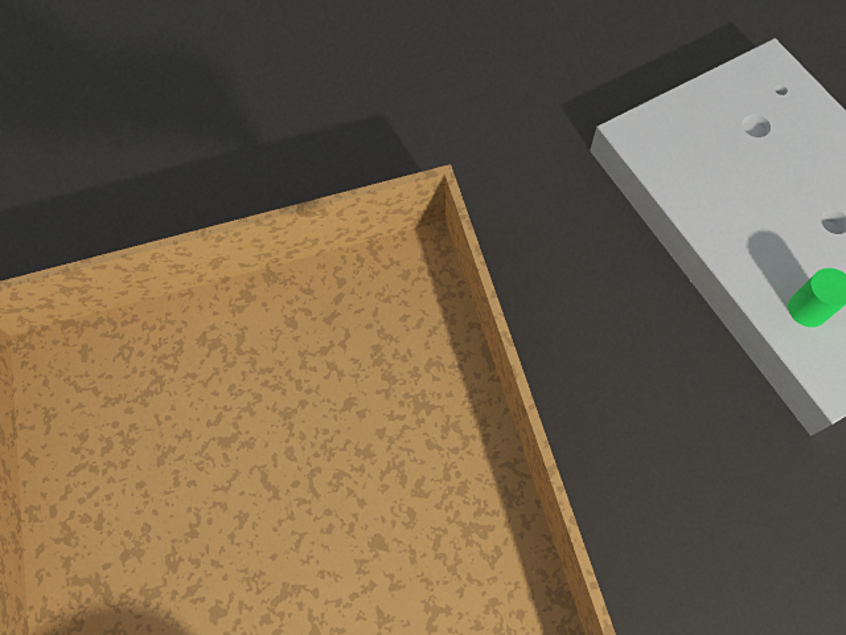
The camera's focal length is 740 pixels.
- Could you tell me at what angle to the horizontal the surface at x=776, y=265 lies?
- 0 deg
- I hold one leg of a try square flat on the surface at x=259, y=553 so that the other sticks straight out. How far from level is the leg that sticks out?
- 90 deg
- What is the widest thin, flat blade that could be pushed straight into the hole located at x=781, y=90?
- 0.006 meters
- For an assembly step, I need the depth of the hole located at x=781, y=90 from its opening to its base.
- 0.005 meters
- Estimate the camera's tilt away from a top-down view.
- 23 deg
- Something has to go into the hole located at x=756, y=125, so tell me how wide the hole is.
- 0.012 meters
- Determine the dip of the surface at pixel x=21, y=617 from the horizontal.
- 88 deg
